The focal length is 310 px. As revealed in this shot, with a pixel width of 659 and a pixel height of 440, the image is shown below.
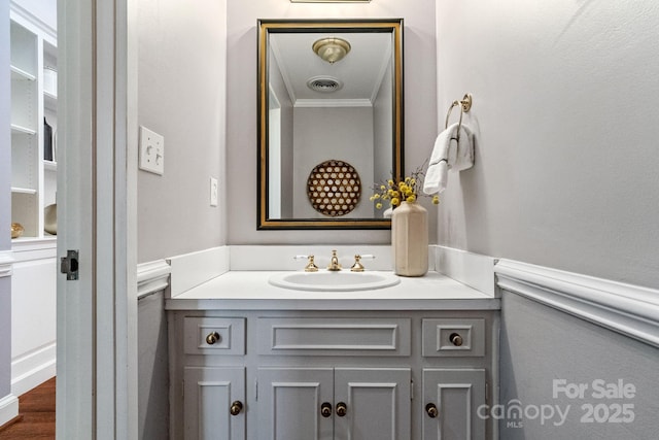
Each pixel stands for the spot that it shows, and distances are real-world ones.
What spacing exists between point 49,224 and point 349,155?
2.19 metres

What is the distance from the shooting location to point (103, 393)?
2.24 ft

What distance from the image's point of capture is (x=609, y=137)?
54 cm

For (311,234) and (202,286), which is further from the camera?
(311,234)

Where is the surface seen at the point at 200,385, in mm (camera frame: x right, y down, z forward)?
(-386, 495, 921)

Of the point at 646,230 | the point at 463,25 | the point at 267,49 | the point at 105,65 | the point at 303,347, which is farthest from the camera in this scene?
the point at 267,49

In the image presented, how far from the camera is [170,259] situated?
35.6 inches

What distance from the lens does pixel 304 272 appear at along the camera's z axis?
4.45ft

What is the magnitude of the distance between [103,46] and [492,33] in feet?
3.50

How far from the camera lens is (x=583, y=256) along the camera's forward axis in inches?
23.8

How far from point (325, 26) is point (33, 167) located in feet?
6.56

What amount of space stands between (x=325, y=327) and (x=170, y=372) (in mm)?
482

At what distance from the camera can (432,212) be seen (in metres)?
1.47

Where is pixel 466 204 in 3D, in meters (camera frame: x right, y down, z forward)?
(0.51, -0.06, 1.14)

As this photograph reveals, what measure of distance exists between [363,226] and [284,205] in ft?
1.29

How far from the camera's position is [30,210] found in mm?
1955

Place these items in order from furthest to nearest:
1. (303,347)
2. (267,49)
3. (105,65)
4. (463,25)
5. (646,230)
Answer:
(267,49)
(463,25)
(303,347)
(105,65)
(646,230)

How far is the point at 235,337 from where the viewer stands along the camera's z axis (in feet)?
3.02

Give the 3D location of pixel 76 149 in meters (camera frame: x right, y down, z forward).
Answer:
(-0.55, -0.15, 0.68)

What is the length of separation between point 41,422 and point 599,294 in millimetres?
2313

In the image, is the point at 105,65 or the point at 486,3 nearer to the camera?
the point at 105,65

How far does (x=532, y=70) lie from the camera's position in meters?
0.76
